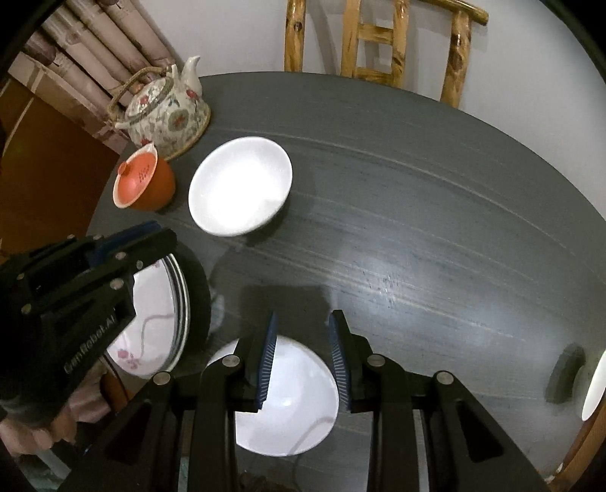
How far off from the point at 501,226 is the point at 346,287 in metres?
0.200

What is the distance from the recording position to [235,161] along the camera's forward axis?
0.225 m

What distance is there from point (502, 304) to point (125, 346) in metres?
0.450

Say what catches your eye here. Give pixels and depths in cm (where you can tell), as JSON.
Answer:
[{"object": "white bowl", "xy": [241, 186], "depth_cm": 23.5}, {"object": "orange lidded cup", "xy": [143, 186], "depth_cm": 20.7}, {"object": "flowered teapot", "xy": [166, 110], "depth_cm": 21.9}, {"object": "small white dish", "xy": [595, 382]}]

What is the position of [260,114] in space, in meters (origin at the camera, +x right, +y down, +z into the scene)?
(-0.061, -0.196, 0.281)

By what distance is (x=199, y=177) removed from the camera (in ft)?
0.700

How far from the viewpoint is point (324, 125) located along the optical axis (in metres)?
0.260

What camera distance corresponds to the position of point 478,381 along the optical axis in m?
0.167

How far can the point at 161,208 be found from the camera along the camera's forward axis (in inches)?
10.83

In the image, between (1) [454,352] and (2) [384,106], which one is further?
(2) [384,106]

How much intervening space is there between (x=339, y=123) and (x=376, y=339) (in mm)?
250

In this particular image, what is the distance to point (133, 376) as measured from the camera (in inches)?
9.13

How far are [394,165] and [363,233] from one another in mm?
90

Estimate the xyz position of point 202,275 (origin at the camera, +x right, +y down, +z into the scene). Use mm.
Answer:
(-112, 23, 242)

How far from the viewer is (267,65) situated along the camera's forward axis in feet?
1.585

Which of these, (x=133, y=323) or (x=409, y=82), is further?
(x=409, y=82)

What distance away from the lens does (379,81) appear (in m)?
0.347

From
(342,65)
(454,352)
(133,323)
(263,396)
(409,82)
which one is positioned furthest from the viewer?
(409,82)
